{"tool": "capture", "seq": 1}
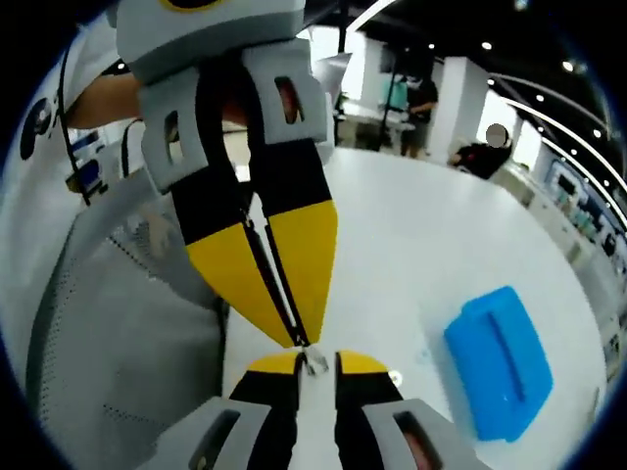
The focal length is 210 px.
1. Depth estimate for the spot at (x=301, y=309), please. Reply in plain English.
The camera is separated from the spot at (x=301, y=309) by 0.065 m.
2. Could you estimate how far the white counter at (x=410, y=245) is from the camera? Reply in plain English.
Judging by eye, the white counter at (x=410, y=245) is 0.304 m from the camera.
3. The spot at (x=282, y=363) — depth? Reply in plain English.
Seen from the camera, the spot at (x=282, y=363) lies at a depth of 0.085 m.
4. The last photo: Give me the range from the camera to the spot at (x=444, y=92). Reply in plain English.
The distance between the camera and the spot at (x=444, y=92) comes out to 2.418 m.
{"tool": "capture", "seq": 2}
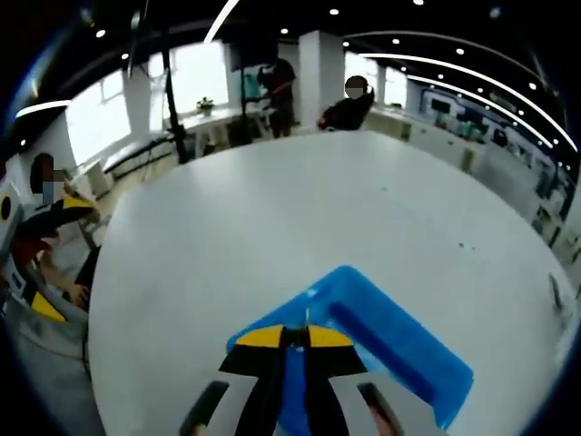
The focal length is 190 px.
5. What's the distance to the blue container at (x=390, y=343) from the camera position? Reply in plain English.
The blue container at (x=390, y=343) sits 0.140 m from the camera.
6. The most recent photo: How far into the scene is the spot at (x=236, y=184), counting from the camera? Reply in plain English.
The distance from the camera to the spot at (x=236, y=184) is 0.401 m.
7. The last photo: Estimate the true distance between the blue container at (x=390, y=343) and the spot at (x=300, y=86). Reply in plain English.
The segment joining the blue container at (x=390, y=343) and the spot at (x=300, y=86) has a length of 4.282 m.
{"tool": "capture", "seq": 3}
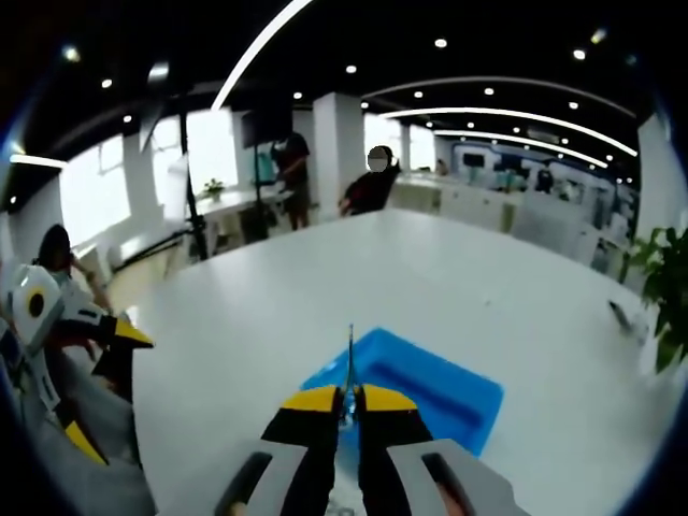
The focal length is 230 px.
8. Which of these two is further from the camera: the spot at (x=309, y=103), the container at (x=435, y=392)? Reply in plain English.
As for the spot at (x=309, y=103) and the container at (x=435, y=392), the farther away is the spot at (x=309, y=103).
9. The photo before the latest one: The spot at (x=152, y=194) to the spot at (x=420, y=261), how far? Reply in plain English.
The distance from the spot at (x=152, y=194) to the spot at (x=420, y=261) is 0.598 m.
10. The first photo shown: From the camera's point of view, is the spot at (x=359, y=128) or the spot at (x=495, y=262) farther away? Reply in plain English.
As for the spot at (x=495, y=262) and the spot at (x=359, y=128), the farther away is the spot at (x=359, y=128).
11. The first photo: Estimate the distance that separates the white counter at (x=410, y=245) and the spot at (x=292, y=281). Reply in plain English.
The distance separating the white counter at (x=410, y=245) and the spot at (x=292, y=281) is roughly 0.288 m.
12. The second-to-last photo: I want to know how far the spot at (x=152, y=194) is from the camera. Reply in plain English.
The z-distance from the camera to the spot at (x=152, y=194) is 0.403 m.
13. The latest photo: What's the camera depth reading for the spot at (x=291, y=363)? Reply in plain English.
The distance between the camera and the spot at (x=291, y=363) comes out to 0.286 m.
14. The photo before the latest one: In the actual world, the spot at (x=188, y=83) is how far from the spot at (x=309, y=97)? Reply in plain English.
Measured in 3D, the distance from the spot at (x=188, y=83) to the spot at (x=309, y=97) is 2.425 m.
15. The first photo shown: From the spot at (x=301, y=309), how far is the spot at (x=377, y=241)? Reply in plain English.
Straight-line distance, the spot at (x=301, y=309) to the spot at (x=377, y=241): 0.259 m.
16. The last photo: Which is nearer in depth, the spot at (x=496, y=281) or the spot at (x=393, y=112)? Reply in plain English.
Out of the spot at (x=496, y=281) and the spot at (x=393, y=112), closest to the camera is the spot at (x=496, y=281).
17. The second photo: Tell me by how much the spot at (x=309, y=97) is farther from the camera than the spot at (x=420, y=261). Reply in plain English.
The difference in camera distance, the spot at (x=309, y=97) minus the spot at (x=420, y=261), is 2.934 m.
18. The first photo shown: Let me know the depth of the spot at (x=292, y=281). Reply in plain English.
The distance between the camera and the spot at (x=292, y=281) comes out to 0.063 m.
